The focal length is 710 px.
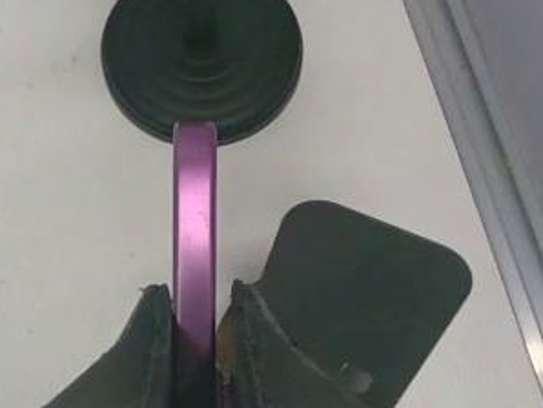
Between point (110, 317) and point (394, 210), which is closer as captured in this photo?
point (110, 317)

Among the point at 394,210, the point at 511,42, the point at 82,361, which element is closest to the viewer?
the point at 82,361

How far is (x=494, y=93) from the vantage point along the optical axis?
421mm

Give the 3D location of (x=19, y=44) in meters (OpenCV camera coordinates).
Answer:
(-0.147, -0.092, 0.403)

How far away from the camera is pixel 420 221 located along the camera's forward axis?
386mm

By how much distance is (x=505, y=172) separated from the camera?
0.41 meters

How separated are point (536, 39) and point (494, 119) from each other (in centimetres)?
4.8

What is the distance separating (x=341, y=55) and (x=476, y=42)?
0.09 m

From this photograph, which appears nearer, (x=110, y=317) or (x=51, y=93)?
(x=110, y=317)

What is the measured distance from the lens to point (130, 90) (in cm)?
38.6

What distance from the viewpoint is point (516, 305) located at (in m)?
0.38

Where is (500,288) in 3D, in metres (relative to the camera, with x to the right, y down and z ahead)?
(0.118, 0.044, 0.379)

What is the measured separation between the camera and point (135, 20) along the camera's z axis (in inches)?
15.60

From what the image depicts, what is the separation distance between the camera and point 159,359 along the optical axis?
101mm

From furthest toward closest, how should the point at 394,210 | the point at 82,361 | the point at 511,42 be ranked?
the point at 511,42, the point at 394,210, the point at 82,361

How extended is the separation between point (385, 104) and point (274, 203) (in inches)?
3.37

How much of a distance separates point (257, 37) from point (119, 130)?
0.09m

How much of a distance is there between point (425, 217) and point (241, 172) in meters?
0.10

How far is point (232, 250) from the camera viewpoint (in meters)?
0.38

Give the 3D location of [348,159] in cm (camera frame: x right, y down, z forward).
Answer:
(4.1, -2.4, 39.4)

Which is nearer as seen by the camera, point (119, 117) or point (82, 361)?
point (82, 361)

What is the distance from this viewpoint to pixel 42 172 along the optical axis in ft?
1.25
